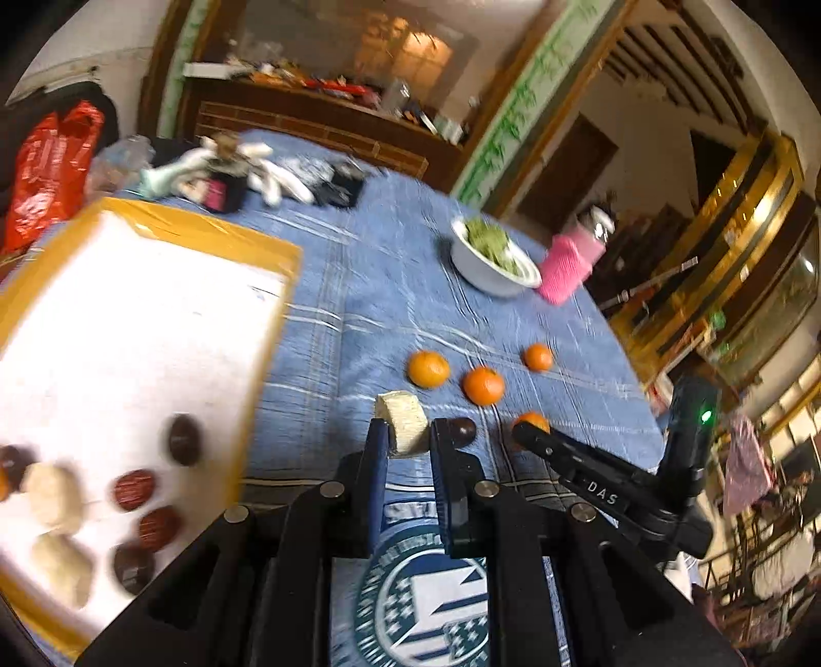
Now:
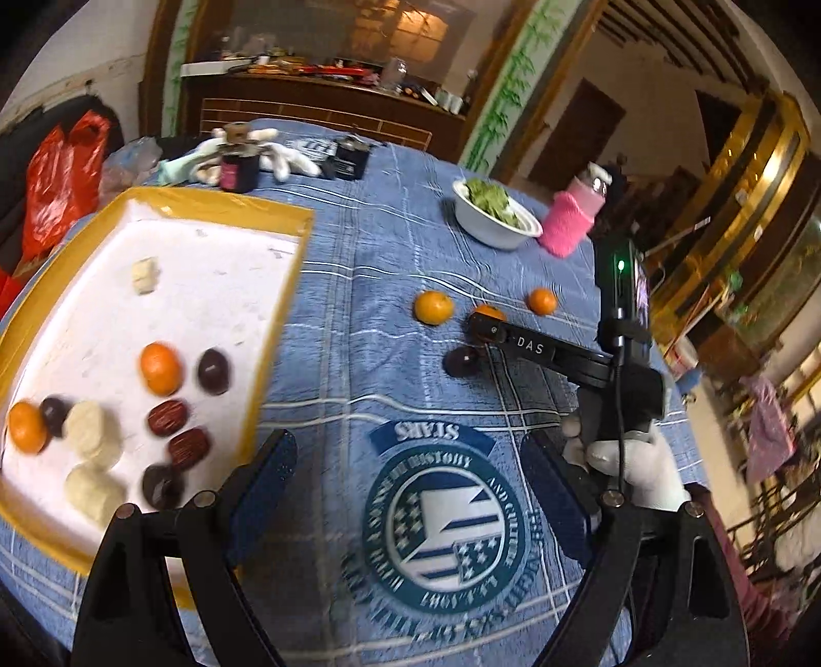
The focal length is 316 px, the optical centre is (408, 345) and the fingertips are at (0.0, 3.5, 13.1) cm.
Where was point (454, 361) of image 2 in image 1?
[449, 433]
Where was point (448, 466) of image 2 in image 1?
[440, 548]
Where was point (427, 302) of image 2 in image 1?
[423, 366]
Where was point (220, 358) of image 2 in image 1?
[191, 427]
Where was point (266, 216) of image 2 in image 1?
[251, 248]
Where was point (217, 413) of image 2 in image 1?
[188, 488]
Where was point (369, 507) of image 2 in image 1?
[359, 597]
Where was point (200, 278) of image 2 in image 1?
[174, 316]
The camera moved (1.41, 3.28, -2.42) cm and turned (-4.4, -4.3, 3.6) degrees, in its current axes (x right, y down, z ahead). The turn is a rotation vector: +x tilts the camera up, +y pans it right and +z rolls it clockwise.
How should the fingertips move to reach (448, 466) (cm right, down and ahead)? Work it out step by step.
Match in image 1: (440, 548)
Lens distortion: too large to triangulate
Depth ≈ 20.5 cm
Right of the camera ≈ 2.7 cm
Down from the camera ≈ 8.3 cm
From the fingertips = (right, down, depth) - fingertips = (2.7, 8.3, 20.5) - (0.0, 3.5, 13.1) = (2.7, 4.8, 7.4) cm
Would closing now pinch that exact spot? no
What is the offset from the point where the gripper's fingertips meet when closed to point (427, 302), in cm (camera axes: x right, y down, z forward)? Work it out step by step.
Match in image 1: (423, 366)
Lens distortion: small
Without the rotation = (423, 366) rotated by (4.4, 4.3, -3.6) degrees = (447, 340)
Shift in y = 340 - 302 = 38 px
Pixels from centre = 340 - 345 = -5 px
Depth = (focal length * move down - pixels from centre * move ahead) / shift = (316 * 3.28 - (-5) * (-2.42)) / 38 = (1036.48 - 12.1) / 38 = 1024.38 / 38 = 27.0 cm
Right of the camera = (x - centre x) * depth / focal length = (427 - 408) * 27.0 / 316 = 1.6 cm
Down from the camera = (y - centre y) * depth / focal length = (302 - 345) * 27.0 / 316 = -3.7 cm
From the fingertips = (right, down, depth) - fingertips = (1.6, -3.7, 27.0) - (0.0, 3.5, 13.1) = (1.6, -7.2, 13.9) cm
Would closing now pinch that exact spot? no
